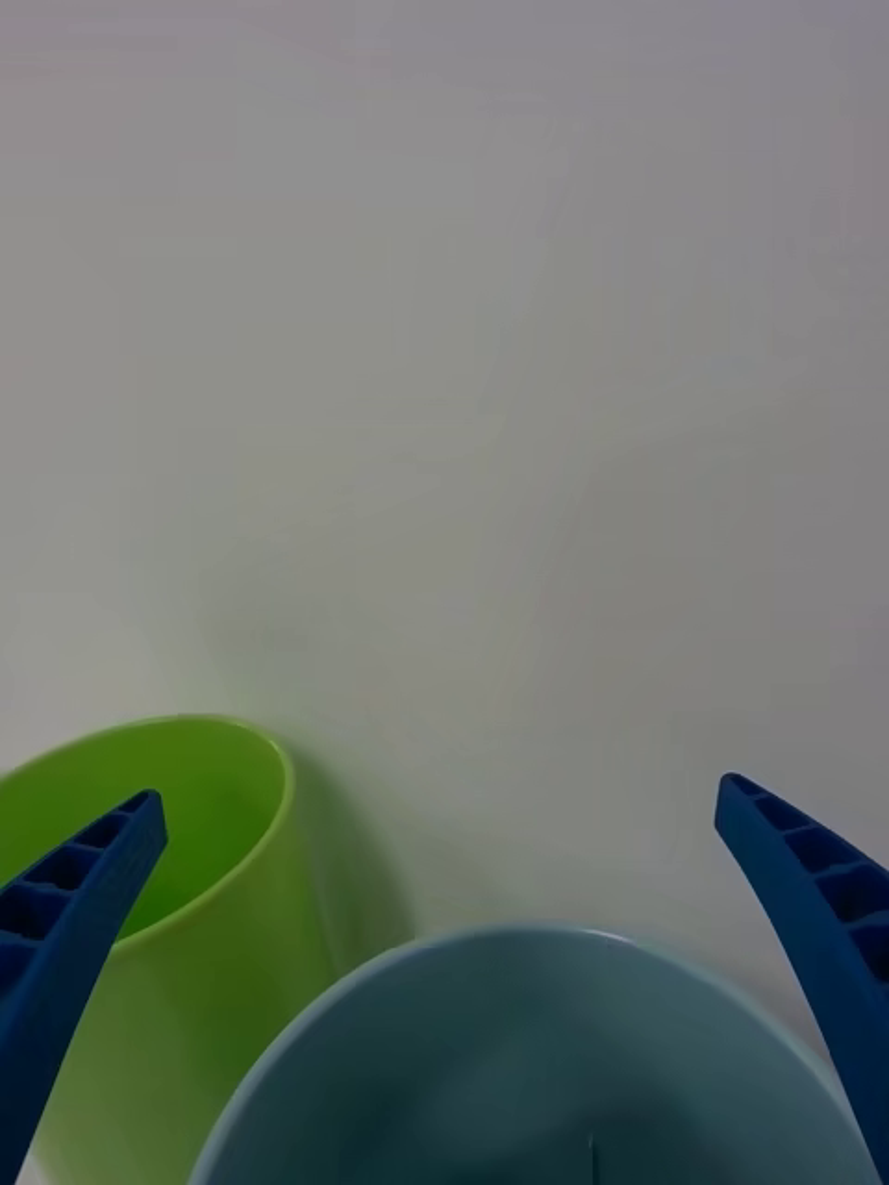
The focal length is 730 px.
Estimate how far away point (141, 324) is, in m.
0.318
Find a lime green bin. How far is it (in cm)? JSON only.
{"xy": [230, 932], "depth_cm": 28.3}
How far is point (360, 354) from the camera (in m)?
0.256
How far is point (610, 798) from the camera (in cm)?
27.1
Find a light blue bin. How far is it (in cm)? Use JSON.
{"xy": [526, 1056], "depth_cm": 24.7}
